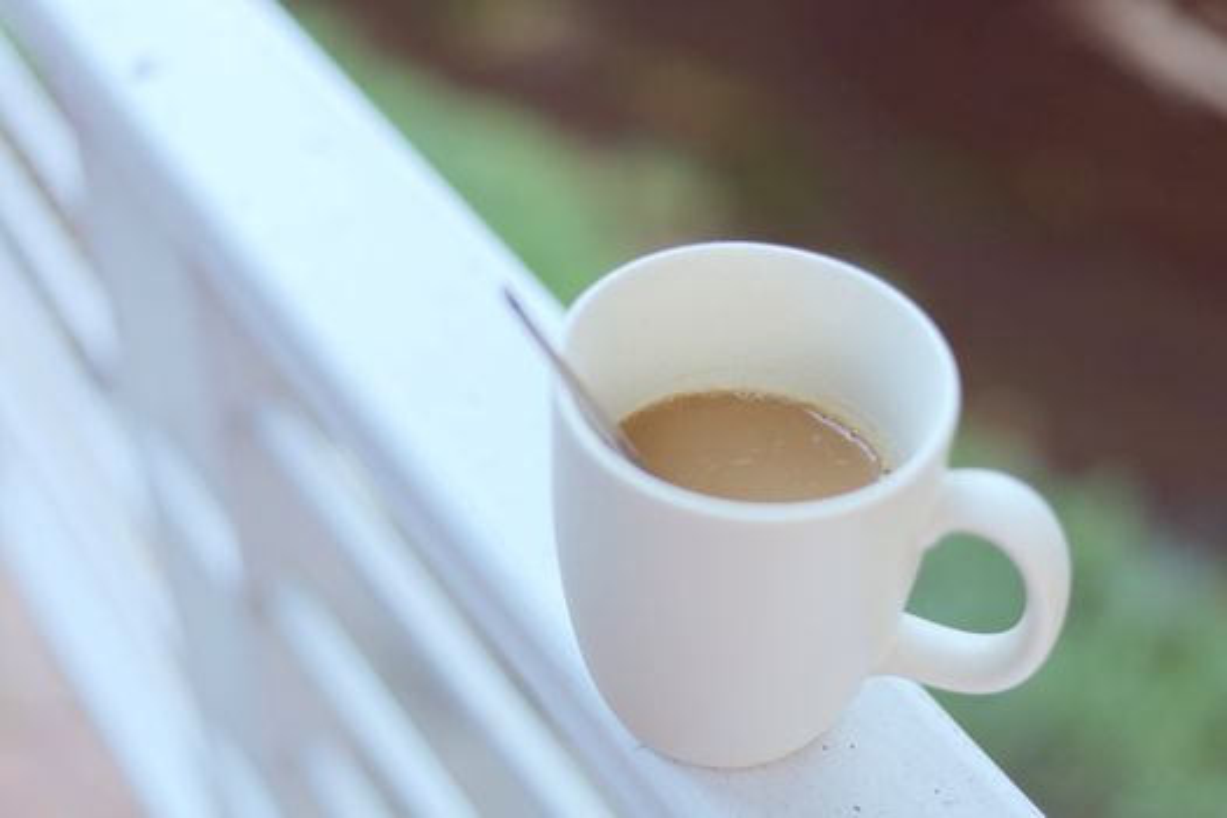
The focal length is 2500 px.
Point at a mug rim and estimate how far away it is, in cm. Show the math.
Location: (765, 508)
Endpoints: (559, 386), (957, 419)
Apparent span = sqrt((957 - 559)^2 + (419 - 386)^2) = 399 px
Real span ≈ 8.4 cm
Distance = focal length * real span / apparent span = 2500 * 8.4 / 399 = 52.6 cm
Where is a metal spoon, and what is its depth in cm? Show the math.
Location: (576, 386)
Endpoints: (503, 288), (639, 466)
Apparent span = sqrt((639 - 503)^2 + (466 - 288)^2) = 224 px
Real span ≈ 4.8 cm
Distance = focal length * real span / apparent span = 2500 * 4.8 / 224 = 53.6 cm
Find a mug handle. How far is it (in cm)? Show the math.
Location: (1034, 566)
Endpoints: (961, 690), (1022, 482)
Apparent span = sqrt((1022 - 961)^2 + (690 - 482)^2) = 217 px
Real span ≈ 4.7 cm
Distance = focal length * real span / apparent span = 2500 * 4.7 / 217 = 54.1 cm
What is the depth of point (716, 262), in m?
0.577
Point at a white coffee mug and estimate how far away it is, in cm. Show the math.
Location: (774, 571)
Endpoints: (681, 248), (844, 706)
Apparent span = sqrt((844 - 681)^2 + (706 - 248)^2) = 486 px
Real span ≈ 10.8 cm
Distance = focal length * real span / apparent span = 2500 * 10.8 / 486 = 55.6 cm
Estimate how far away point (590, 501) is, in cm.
53.8
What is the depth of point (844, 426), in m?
0.576
